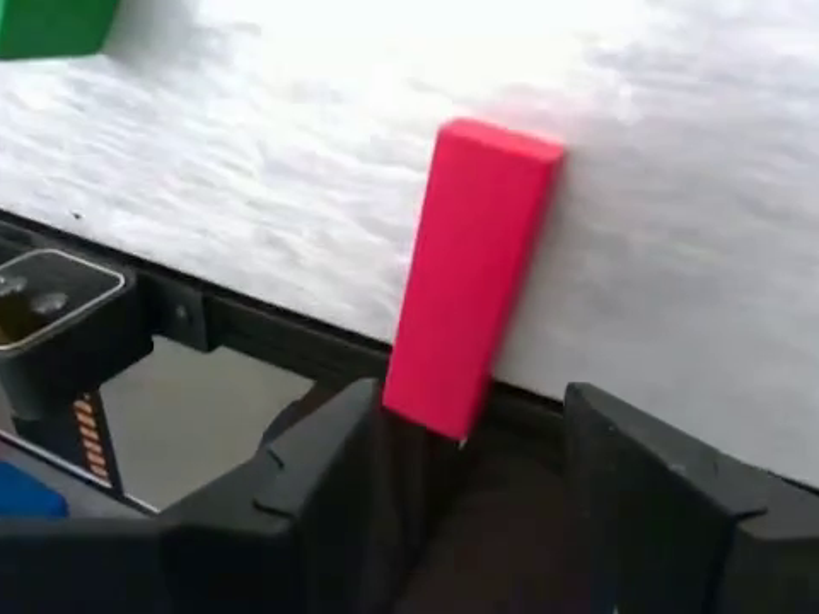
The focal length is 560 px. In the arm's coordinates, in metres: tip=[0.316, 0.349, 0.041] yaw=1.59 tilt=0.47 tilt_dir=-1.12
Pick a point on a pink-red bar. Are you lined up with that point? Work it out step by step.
Pink-red bar: pixel (470, 275)
Going straight down, the gripper lands at: (535, 310)
Error right in the picture ≈ -0.013 m
Error up in the picture ≈ 0.013 m
Picture right, in the arm's axes = (cos(yaw), sin(yaw)) = (cos(1.59), sin(1.59)) = (-0.019, 1.000)
Picture up, in the arm's axes = (-sin(yaw), cos(yaw)) = (-1.000, -0.019)
Move = error right × picture right + error up × picture up = -0.013 × (-0.019, 1.000) + 0.013 × (-1.000, -0.019) = (-0.013, -0.013) m
New position = tip + move = (0.316, 0.349) + (-0.013, -0.013) = (0.303, 0.336) m
Length of the move = √((-0.013)² + (-0.013)²) = 0.018 m
Lined up (within 0.02 m)? 0.018 < 0.02, so yes
